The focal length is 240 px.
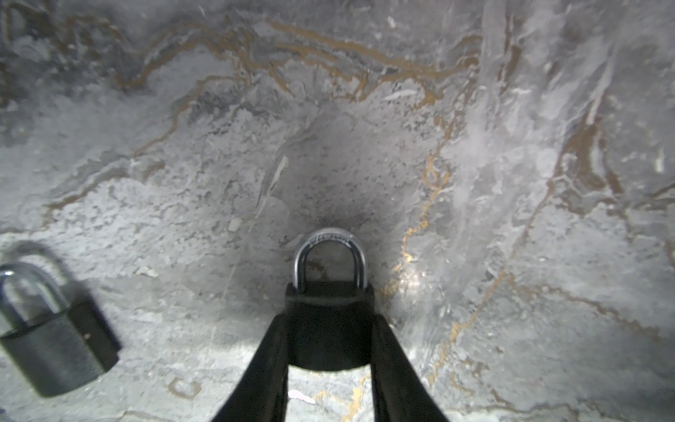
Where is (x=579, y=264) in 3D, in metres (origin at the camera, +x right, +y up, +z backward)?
(0.093, -0.024, -0.089)

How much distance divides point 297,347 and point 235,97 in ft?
0.264

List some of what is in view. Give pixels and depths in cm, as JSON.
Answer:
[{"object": "black padlock", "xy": [329, 329], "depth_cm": 7.7}, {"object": "silver shackle", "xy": [330, 251], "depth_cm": 9.0}]

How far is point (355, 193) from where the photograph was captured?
0.085 m

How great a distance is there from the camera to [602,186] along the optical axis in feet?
0.270

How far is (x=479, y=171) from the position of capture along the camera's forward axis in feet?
0.269

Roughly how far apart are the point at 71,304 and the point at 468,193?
0.153 meters

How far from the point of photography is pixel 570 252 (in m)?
0.088

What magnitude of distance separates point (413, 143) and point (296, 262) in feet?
0.187

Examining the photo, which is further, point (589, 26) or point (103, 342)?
point (103, 342)

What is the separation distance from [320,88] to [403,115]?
0.094ft

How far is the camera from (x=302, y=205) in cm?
8.6

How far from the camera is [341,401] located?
0.346ft

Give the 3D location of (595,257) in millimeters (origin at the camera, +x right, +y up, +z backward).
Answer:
(99, -21, -88)

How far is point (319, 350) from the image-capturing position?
7.8cm

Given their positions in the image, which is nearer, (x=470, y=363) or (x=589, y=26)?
(x=589, y=26)

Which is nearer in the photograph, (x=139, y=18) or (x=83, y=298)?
(x=139, y=18)

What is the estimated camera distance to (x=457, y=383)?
10.2 cm
